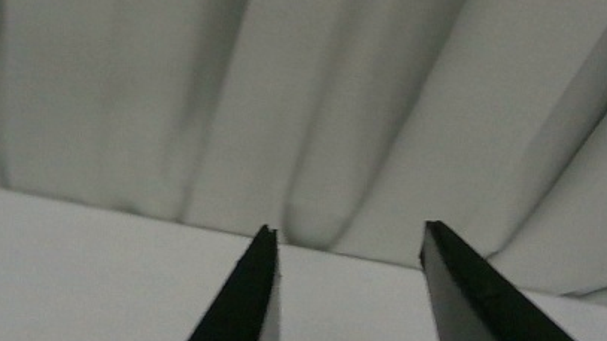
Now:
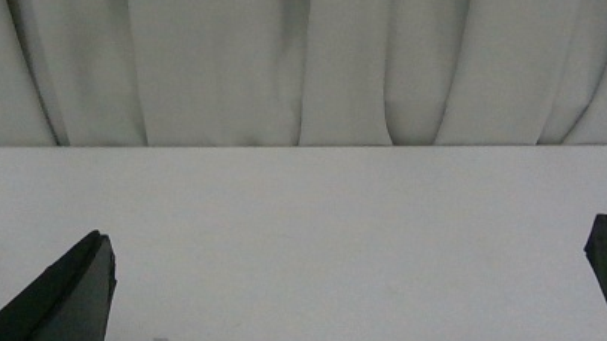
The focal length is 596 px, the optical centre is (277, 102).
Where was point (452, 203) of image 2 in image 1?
[332, 333]
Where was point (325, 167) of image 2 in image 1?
[204, 257]
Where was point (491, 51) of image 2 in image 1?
[412, 183]
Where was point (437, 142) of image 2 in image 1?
[333, 250]
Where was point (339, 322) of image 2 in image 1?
out of view
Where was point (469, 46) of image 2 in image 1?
[389, 173]
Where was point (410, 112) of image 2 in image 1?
[311, 218]
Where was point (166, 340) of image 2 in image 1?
out of view
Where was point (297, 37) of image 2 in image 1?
[201, 117]
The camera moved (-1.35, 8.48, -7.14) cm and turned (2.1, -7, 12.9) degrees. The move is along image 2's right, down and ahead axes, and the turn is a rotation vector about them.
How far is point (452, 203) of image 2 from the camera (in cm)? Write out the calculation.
Match in image 1: (332, 333)
Lens distortion: small
Corrected for the turn = (332, 333) rotated by (-2.1, 7, -12.9) degrees = (463, 337)
Disparity in y = 337 - 203 = 134 px
Pixels from centre = 337 - 102 = 235 px
Depth = (focal length · move down - pixels from centre · move ahead) / disparity = (596 · 8.48 - 235 · (-7.14)) / 134 = (5054.08 - (-1677.9)) / 134 = 6731.98 / 134 = 50.2 cm
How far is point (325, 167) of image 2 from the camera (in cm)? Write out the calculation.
Match in image 1: (204, 257)
Lens distortion: small
Corrected for the turn = (204, 257) rotated by (-2.1, 7, -12.9) degrees = (315, 284)
Disparity in y = 284 - 167 = 117 px
Pixels from centre = 284 - 102 = 182 px
Depth = (focal length · move down - pixels from centre · move ahead) / disparity = (596 · 8.48 - 182 · (-7.14)) / 117 = (5054.08 - (-1299.48)) / 117 = 6353.56 / 117 = 54.3 cm
